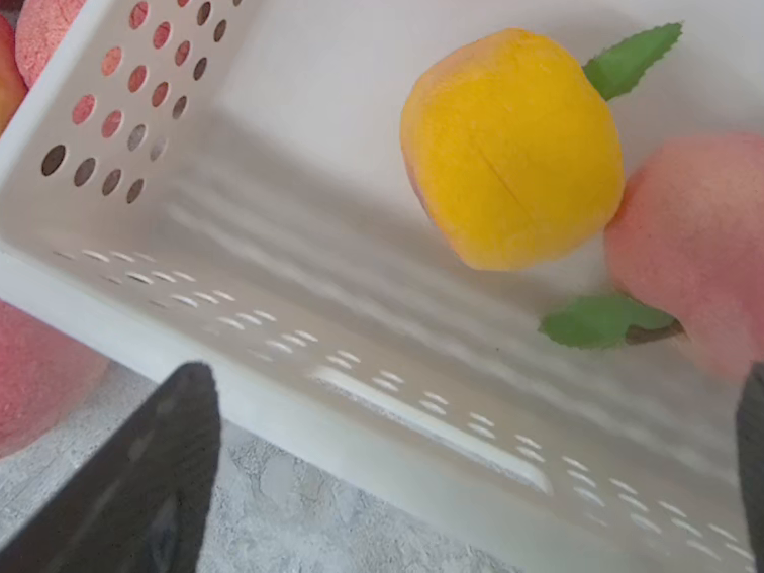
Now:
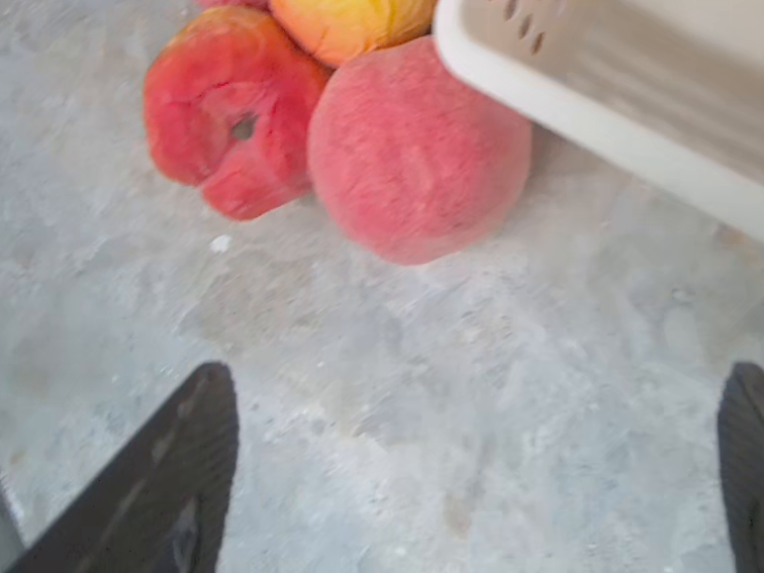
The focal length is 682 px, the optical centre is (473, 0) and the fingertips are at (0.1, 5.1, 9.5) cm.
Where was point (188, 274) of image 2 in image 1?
out of view
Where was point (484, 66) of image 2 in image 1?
[14, 274]
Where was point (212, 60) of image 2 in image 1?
out of view
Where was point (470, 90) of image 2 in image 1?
out of view
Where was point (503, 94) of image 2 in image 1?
[33, 308]
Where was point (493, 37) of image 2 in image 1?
[31, 237]
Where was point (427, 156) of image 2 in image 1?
out of view
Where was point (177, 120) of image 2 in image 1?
out of view
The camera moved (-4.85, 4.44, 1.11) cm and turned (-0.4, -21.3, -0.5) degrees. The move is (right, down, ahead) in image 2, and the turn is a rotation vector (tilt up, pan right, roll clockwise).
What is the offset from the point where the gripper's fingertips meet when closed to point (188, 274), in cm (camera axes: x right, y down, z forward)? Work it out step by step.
Match in image 1: out of view, so can't triangulate
Depth ≈ 29.3 cm
Right of the camera ≈ -12.2 cm
Down from the camera ≈ 10.9 cm
Offset = (right, down, depth) - fingertips = (-12.2, 10.9, 29.3) - (0.1, 5.1, 9.5) = (-12.3, 5.8, 19.8) cm
Would the fingertips close on that exact spot? no
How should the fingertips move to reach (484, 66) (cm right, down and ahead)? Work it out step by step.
Match in image 1: (14, 274)
Lens distortion: small
Without the rotation = (14, 274) rotated by (0.4, 21.3, 0.5) degrees = (319, 225)
Shift in x = 319 - 484 = -165 px
Pixels from centre = 319 - 473 = -154 px
Depth = (focal length · move right - pixels from centre · move ahead) / shift = (682 · (-4.85) - (-154) · 1.11) / (-165) = (-3307.7 - (-170.94)) / (-165) = -3136.76 / (-165) = 19.0 cm
Right of the camera = (x - centre x) · depth / focal length = (484 - 473) · 19.0 / 682 = 0.3 cm
Down from the camera = (y - centre y) · depth / focal length = (66 - 0) · 19.0 / 682 = 1.8 cm
Offset = (right, down, depth) - fingertips = (0.3, 1.8, 19.0) - (0.1, 5.1, 9.5) = (0.2, -3.3, 9.5) cm
Would the fingertips close on that exact spot? no
